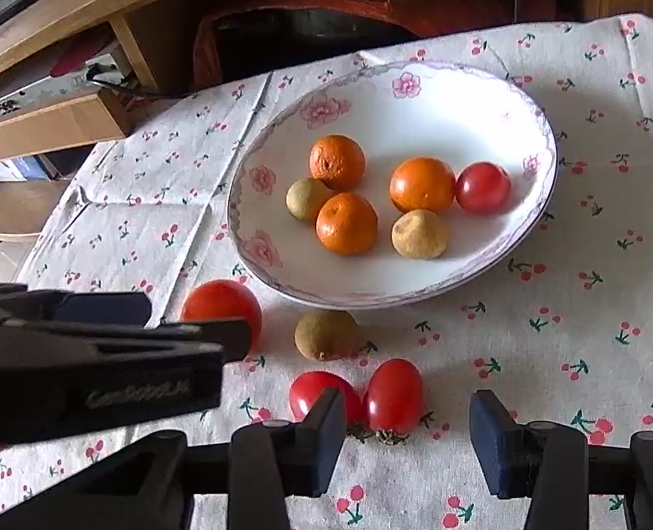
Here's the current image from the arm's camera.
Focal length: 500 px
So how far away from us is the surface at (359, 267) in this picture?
Roughly 259 millimetres from the viewpoint.
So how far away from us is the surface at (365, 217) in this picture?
Roughly 253 millimetres from the viewpoint.
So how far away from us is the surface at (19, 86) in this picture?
Roughly 508 millimetres from the viewpoint.
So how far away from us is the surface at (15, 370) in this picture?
Roughly 94 millimetres from the viewpoint.
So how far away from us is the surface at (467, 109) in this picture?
Roughly 291 millimetres from the viewpoint.
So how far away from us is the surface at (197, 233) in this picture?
Roughly 330 millimetres from the viewpoint.
